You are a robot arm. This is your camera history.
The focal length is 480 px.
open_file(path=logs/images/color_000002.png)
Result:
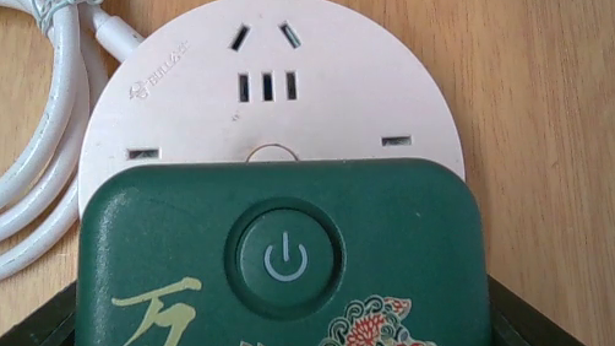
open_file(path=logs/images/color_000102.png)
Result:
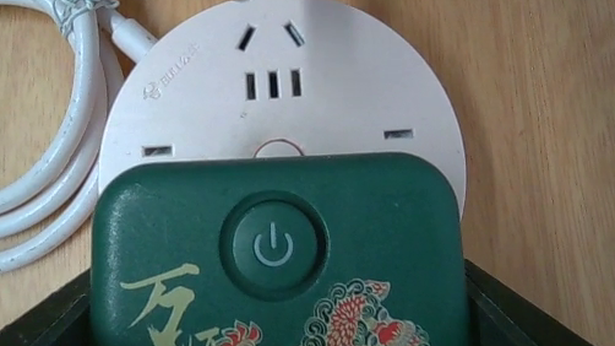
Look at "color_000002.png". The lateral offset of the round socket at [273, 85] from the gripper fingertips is 0.3 cm to the left.
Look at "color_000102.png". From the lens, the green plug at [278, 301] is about 6.8 cm away.
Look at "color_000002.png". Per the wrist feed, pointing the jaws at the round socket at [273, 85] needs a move up.
